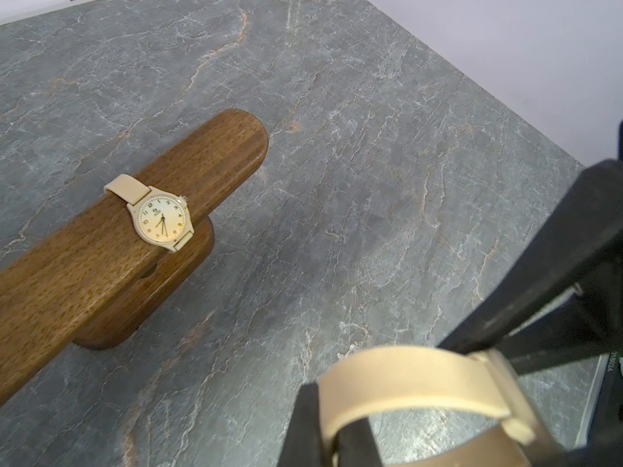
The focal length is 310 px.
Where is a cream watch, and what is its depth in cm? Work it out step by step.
Pixel: (159, 210)
Endpoints: (139, 234), (157, 188)
Apparent span = sqrt((157 - 139)^2 + (234 - 188)^2) = 49 px
Actual span ≈ 2.9 cm
Depth = focal length * actual span / apparent span = 310 * 2.9 / 49 = 18.3 cm
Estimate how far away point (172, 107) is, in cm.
35.4
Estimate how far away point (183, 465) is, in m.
0.214
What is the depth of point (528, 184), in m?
0.421
